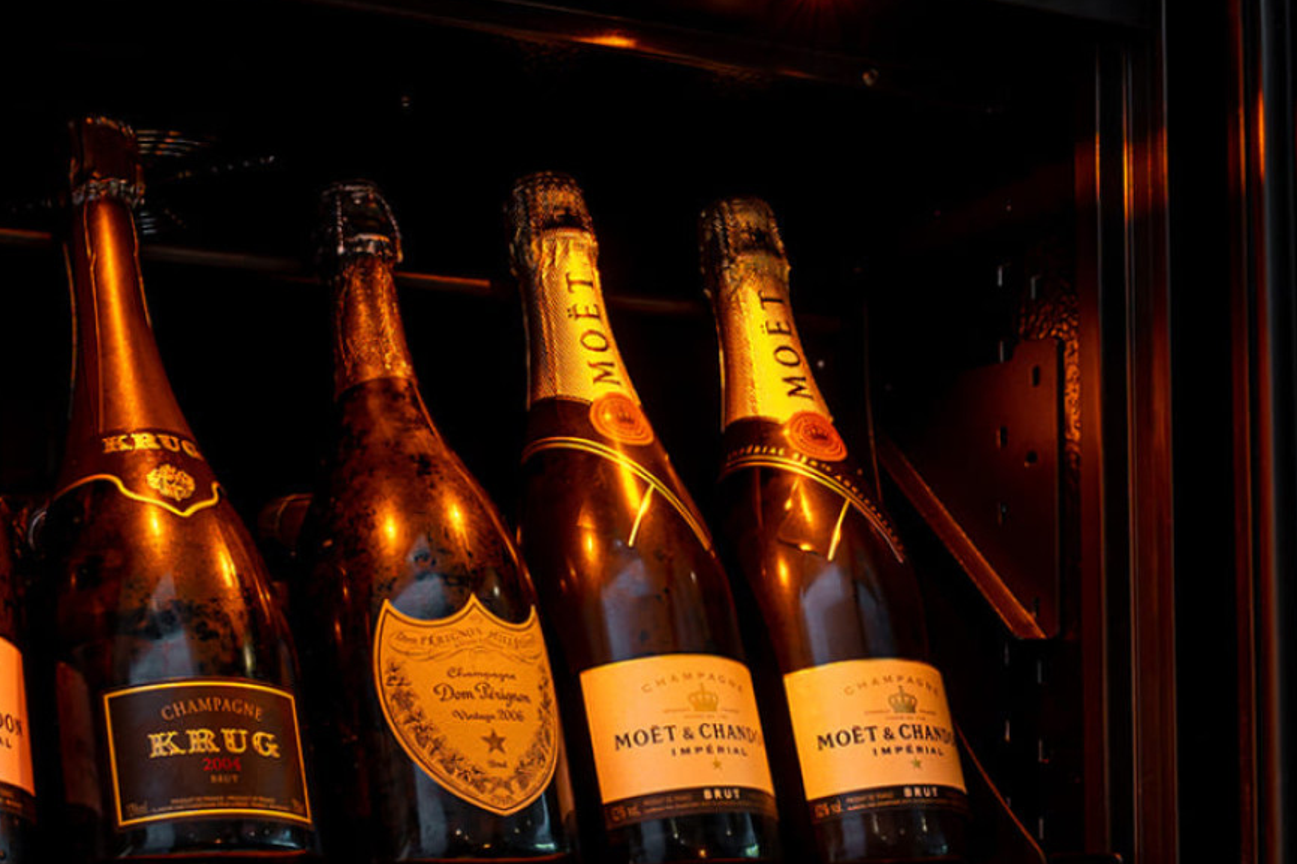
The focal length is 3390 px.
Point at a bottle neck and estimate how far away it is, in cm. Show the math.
Position in the image: (113, 333)
Edge pixels: (98, 198), (125, 430)
Size in the image = √((125 - 98)² + (430 - 198)²) = 234 px
Real size ≈ 10.0 cm
Distance from the camera = focal length × real size / size in the image = 3390 × 10.0 / 234 = 144.9 cm
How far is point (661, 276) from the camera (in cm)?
168.7
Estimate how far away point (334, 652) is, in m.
1.466
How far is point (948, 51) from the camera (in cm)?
148.0
